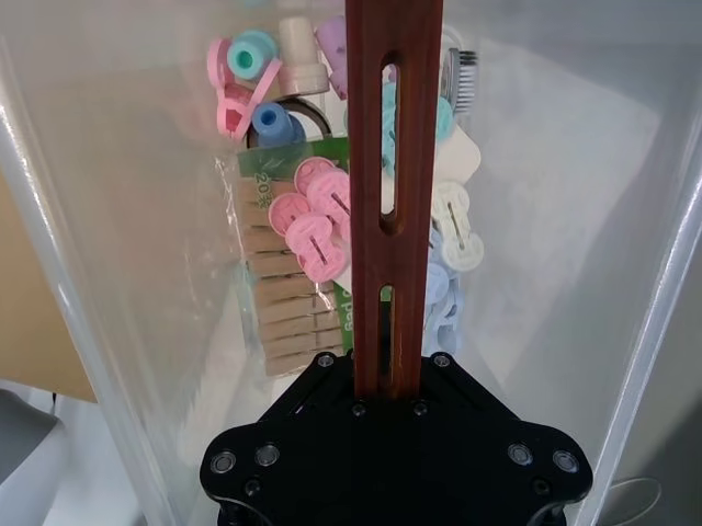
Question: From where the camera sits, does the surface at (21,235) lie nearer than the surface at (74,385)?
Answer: yes

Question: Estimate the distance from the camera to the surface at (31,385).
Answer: ~461 mm

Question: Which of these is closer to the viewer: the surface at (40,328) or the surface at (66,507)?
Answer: the surface at (40,328)

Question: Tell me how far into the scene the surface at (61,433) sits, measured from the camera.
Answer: ~516 mm

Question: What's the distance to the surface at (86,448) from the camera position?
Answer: ~640 mm

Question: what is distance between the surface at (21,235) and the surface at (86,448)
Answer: ~395 mm

